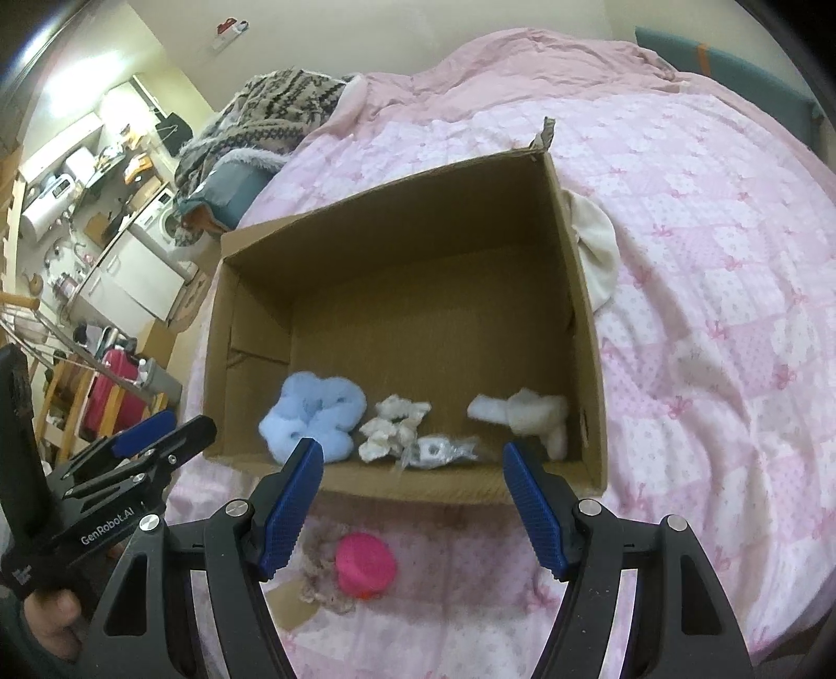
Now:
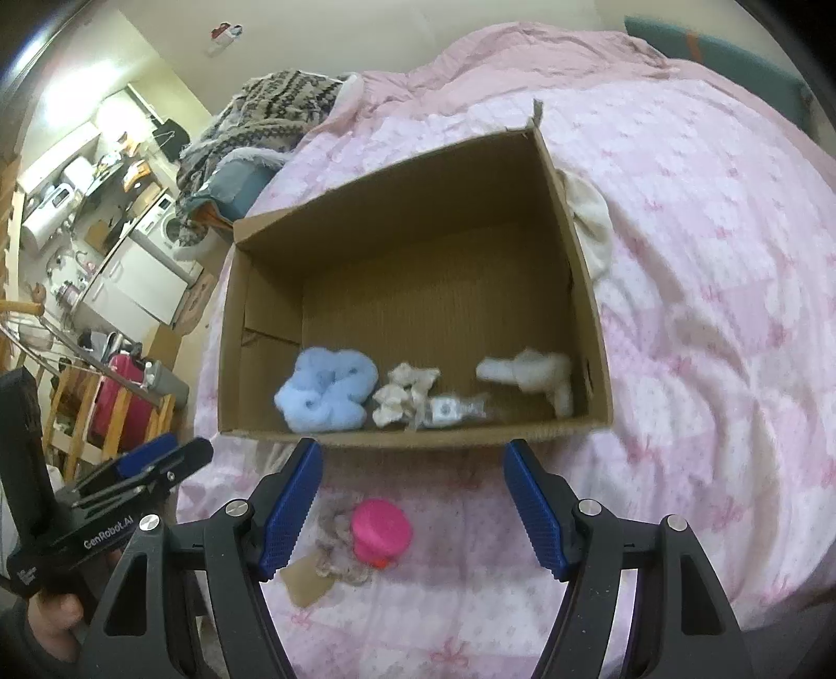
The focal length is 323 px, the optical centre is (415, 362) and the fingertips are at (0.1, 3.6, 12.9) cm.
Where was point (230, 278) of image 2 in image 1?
[216, 294]
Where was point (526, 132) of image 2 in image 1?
[534, 153]
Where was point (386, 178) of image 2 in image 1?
[384, 195]
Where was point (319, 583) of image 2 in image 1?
[303, 609]
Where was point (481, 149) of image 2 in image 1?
[485, 168]
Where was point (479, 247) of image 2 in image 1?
[477, 272]
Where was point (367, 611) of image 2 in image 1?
[350, 640]
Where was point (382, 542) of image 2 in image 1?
[366, 574]
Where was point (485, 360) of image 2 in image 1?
[477, 398]
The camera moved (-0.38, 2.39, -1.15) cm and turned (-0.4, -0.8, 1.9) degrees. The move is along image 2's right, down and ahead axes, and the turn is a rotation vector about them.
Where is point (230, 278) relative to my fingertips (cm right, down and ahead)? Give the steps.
Same point in image 1: (216, 294)
Lens distortion: too large to triangulate
Depth by eye ≈ 26.2 cm
Right of the camera ≈ -17.6 cm
Down from the camera ≈ -7.9 cm
From the fingertips = (right, down, depth) - fingertips = (-17.6, -7.9, 26.2) - (0.1, 3.6, 12.9) = (-17.7, -11.5, 13.3) cm
If I closed now, would that point be between the fingertips? no
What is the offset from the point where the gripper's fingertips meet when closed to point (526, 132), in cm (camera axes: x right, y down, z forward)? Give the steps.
Same point in image 1: (534, 153)
Lens distortion: too large to triangulate
Depth by eye ≈ 15.6 cm
Right of the camera ≈ 7.0 cm
Down from the camera ≈ -14.5 cm
From the fingertips = (right, down, depth) - fingertips = (7.0, -14.5, 15.6) - (0.1, 3.6, 12.9) = (6.9, -18.1, 2.7) cm
If I closed now, would that point be between the fingertips? no
